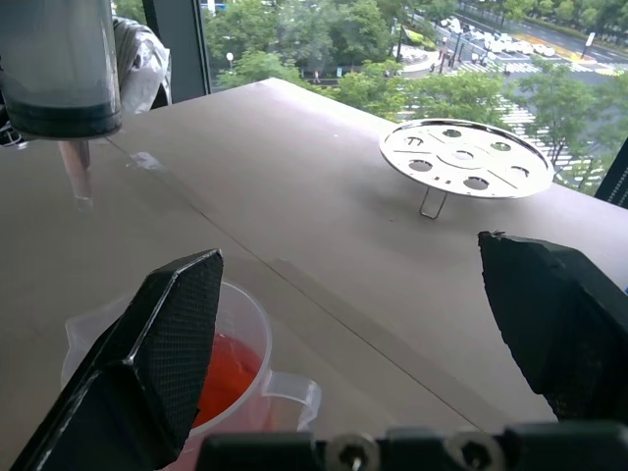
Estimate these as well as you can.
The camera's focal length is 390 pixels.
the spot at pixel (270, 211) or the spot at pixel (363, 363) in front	The spot at pixel (363, 363).
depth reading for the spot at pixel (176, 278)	77 mm.
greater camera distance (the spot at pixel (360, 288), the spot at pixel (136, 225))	The spot at pixel (136, 225).
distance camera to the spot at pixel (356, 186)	548 mm.
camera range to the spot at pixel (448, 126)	586 mm.
